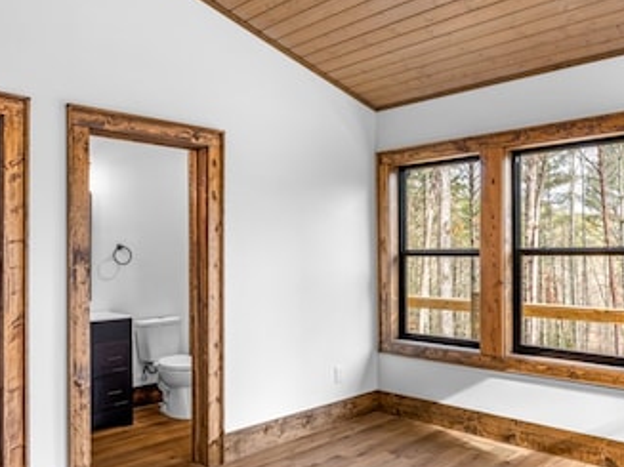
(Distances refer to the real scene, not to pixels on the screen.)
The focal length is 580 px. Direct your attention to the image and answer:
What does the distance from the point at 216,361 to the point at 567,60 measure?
3042 mm

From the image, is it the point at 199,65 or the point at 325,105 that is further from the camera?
the point at 325,105

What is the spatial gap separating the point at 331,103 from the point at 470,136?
3.74ft

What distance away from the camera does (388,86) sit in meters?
4.63

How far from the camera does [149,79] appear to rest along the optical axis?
12.0 ft

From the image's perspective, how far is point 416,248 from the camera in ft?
16.3

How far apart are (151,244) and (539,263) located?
3.52 meters

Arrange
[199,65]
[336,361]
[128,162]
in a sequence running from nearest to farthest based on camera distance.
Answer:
[199,65], [336,361], [128,162]

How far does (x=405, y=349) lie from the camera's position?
15.7 ft

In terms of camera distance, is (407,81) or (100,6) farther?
(407,81)

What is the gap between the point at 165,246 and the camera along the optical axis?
220 inches

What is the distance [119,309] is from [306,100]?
273 centimetres

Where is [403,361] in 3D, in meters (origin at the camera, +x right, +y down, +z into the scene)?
(0.78, 1.08, 4.80)

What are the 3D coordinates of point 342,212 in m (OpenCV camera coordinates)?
(0.26, -0.16, 4.74)

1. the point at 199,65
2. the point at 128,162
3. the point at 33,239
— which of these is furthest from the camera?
the point at 128,162

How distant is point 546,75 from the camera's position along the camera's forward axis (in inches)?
154

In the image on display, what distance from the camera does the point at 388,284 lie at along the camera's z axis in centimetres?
497

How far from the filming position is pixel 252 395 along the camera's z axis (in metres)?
4.06

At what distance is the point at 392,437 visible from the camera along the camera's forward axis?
425 cm

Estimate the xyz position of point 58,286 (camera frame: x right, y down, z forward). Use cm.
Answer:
(-133, 29, 324)

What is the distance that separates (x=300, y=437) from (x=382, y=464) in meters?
0.79

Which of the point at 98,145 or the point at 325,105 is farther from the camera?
the point at 98,145

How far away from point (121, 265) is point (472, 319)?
330cm
